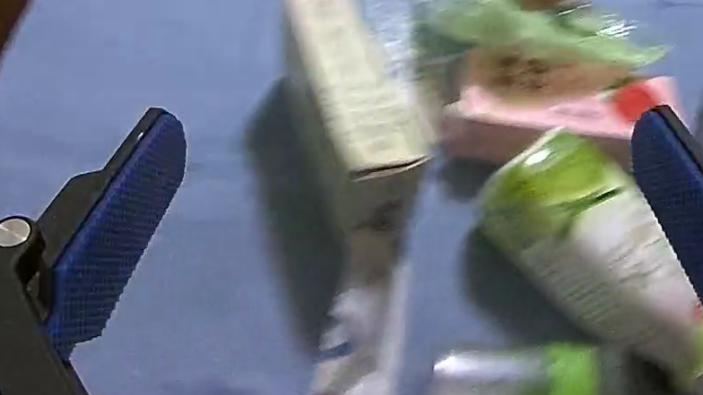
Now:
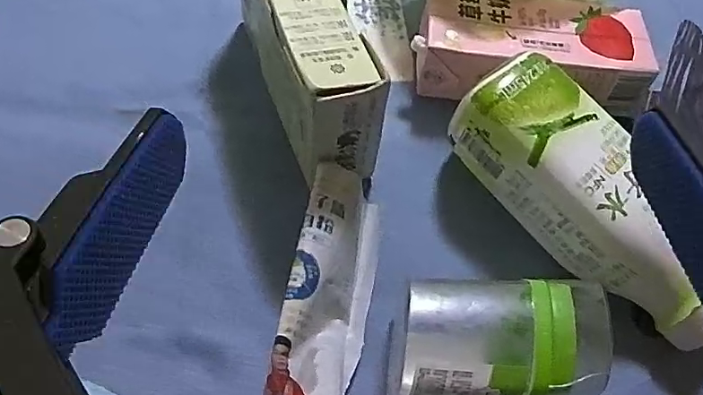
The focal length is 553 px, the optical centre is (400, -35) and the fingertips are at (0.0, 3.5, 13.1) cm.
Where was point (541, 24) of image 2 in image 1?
[574, 93]
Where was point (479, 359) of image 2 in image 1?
out of view
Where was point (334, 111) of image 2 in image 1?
[374, 185]
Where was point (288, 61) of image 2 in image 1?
[329, 136]
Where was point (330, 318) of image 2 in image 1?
[362, 375]
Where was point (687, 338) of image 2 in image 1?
out of view
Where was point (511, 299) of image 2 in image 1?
[535, 364]
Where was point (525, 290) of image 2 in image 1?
[548, 356]
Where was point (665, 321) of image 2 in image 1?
[684, 377]
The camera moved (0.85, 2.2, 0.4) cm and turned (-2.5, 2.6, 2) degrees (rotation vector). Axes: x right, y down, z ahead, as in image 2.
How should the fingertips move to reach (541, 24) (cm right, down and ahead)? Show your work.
Match in image 1: (574, 93)
Lens distortion: too large to triangulate
Depth by eye: about 28.4 cm
Right of the camera: about 7.4 cm
Down from the camera: about 3.1 cm
From the fingertips = (right, down, depth) - fingertips = (7.4, 3.1, 28.4) - (0.0, 3.5, 13.1) = (7.4, -0.4, 15.3) cm
Would the fingertips close on that exact spot? no
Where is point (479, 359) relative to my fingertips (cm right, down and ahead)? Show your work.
Match in image 1: out of view, so can't triangulate
Depth by eye: about 14.2 cm
Right of the camera: about 2.5 cm
Down from the camera: about 12.6 cm
From the fingertips = (right, down, depth) - fingertips = (2.5, 12.6, 14.2) - (0.0, 3.5, 13.1) = (2.5, 9.1, 1.1) cm
Would the fingertips close on that exact spot? no
